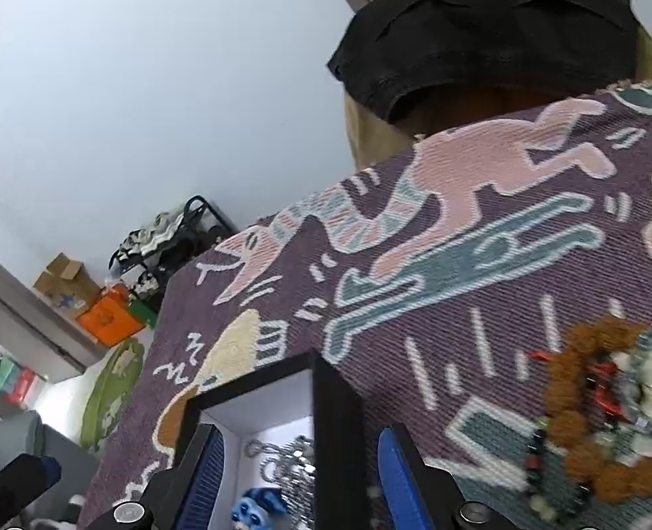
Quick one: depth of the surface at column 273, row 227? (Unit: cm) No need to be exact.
About 47 cm.

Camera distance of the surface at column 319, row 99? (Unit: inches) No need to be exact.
I'd say 62 in.

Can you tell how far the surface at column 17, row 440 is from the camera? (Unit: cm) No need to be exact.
111 cm, roughly.

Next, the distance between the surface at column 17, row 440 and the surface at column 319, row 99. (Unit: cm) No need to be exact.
Best guess: 178 cm.

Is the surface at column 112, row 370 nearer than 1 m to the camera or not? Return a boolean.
False

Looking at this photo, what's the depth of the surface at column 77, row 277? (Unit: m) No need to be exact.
2.17 m or so.

